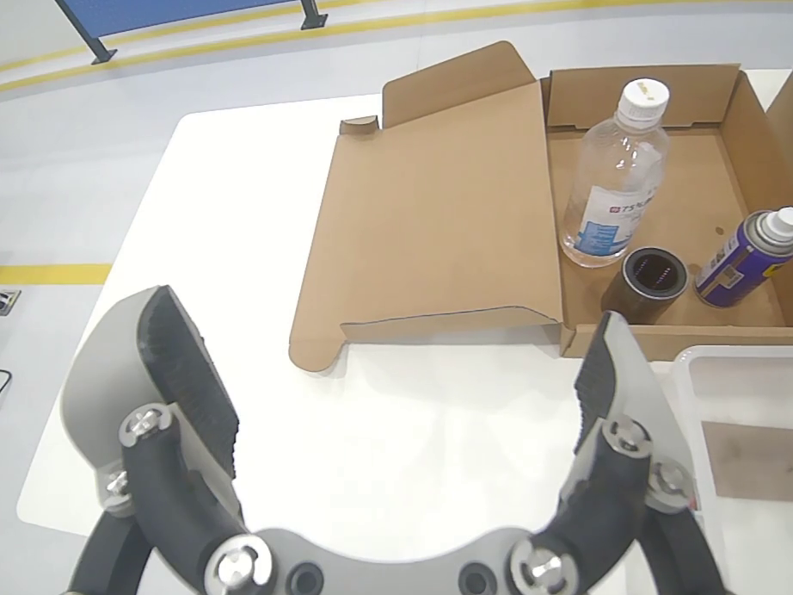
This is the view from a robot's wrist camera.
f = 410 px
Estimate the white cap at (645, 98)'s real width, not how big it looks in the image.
Roughly 30 mm.

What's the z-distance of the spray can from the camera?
Roughly 294 mm.

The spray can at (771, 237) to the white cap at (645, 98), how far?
Roughly 146 mm.

